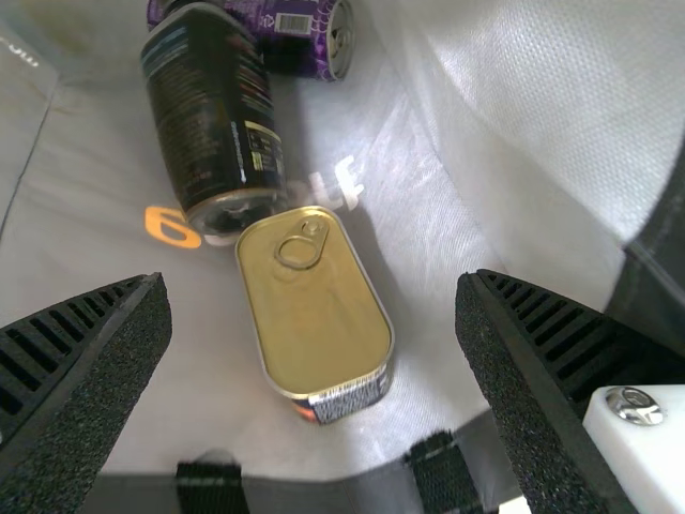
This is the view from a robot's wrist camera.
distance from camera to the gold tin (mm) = 197
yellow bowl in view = No
